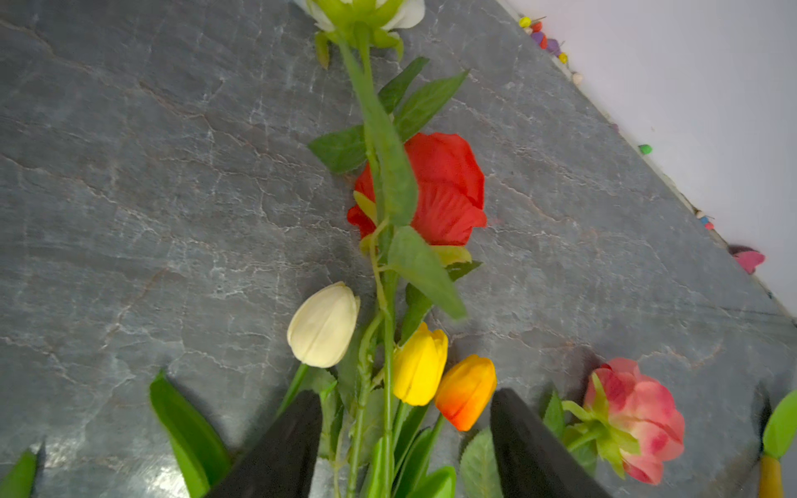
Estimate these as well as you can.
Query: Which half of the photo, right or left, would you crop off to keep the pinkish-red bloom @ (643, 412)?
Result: Left.
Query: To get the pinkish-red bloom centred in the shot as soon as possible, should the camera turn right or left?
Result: Right.
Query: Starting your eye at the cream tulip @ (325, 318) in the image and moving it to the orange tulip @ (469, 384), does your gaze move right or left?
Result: Right.
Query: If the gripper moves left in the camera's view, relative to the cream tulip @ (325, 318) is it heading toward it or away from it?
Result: Toward it.
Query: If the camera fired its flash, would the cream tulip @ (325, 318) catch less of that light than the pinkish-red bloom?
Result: No.
